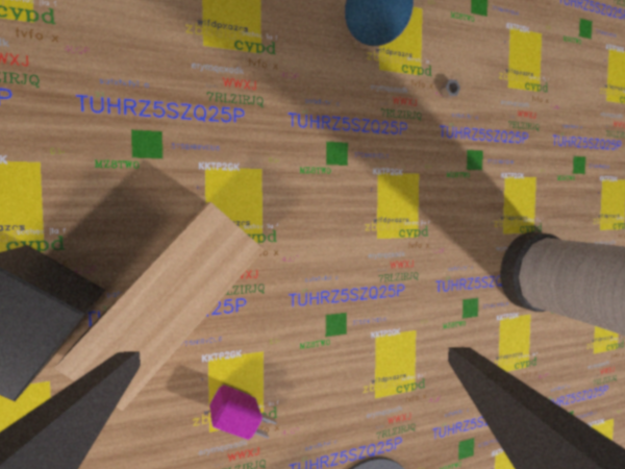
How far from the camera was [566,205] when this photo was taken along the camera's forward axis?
1.396ft

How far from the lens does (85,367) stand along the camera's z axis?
0.223 m

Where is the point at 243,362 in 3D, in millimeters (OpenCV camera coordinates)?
(-62, 111, 302)

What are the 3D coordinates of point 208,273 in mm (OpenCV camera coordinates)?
(-75, 28, 245)

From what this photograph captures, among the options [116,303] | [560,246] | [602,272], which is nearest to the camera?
[116,303]

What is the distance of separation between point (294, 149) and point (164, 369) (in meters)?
0.214

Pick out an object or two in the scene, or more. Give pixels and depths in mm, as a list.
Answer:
- nut (453, 89): 350 mm
- block (167, 299): 237 mm
- ball (378, 6): 262 mm
- charger (238, 413): 272 mm

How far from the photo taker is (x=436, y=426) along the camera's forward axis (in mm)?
385

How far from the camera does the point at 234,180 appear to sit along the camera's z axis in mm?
285

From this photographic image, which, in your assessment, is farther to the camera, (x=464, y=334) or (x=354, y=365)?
(x=464, y=334)

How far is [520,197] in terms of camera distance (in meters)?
0.399

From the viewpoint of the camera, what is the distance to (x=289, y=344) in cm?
31.6

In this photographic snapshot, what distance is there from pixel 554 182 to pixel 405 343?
0.867 feet

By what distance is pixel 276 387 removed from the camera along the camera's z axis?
0.315m

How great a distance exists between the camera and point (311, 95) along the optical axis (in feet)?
0.989

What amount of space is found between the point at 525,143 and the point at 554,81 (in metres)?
0.084

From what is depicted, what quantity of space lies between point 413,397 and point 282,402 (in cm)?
14.3

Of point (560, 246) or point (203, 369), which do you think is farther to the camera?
point (560, 246)
